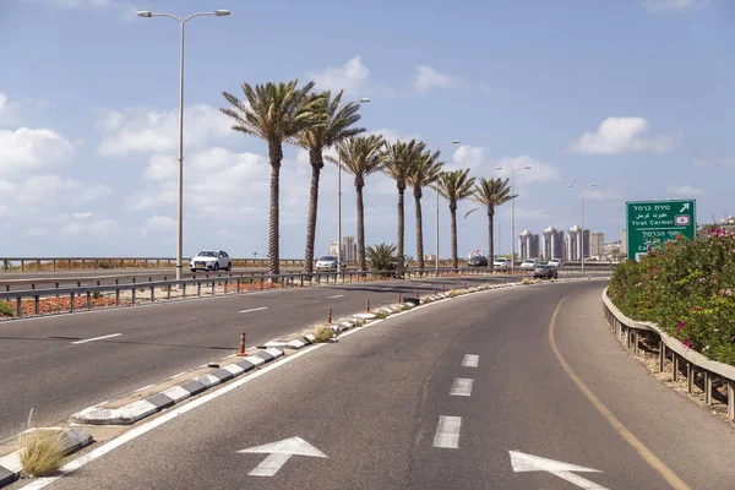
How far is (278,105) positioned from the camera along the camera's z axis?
150 ft

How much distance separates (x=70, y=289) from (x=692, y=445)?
2031 cm

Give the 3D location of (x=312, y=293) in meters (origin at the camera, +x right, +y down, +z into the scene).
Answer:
(-2.67, 2.37, 38.72)

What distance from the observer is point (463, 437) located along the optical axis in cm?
838

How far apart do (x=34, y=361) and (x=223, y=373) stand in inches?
146

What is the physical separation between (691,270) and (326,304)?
1857cm

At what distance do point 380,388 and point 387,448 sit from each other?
3.80 metres

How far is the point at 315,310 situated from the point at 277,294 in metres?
9.57

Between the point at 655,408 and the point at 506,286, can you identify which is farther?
the point at 506,286

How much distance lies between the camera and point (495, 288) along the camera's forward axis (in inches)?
2072

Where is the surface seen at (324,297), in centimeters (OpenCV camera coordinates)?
(-198, 237, 3594)

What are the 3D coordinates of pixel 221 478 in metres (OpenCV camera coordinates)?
(-1.22, 1.95, 6.59)

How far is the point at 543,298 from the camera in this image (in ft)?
136

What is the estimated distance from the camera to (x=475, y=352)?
16.9m

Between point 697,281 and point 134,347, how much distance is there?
35.3ft

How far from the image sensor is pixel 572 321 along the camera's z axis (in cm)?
2691

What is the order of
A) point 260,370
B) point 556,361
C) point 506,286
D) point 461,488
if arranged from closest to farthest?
point 461,488, point 260,370, point 556,361, point 506,286

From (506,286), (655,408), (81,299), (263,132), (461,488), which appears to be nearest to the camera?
(461,488)

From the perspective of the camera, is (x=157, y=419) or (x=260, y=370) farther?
(x=260, y=370)

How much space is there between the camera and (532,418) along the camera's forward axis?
382 inches

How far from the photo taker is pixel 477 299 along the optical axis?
3847 cm

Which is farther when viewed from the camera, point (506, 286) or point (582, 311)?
point (506, 286)

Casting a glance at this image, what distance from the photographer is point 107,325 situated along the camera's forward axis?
20562 millimetres
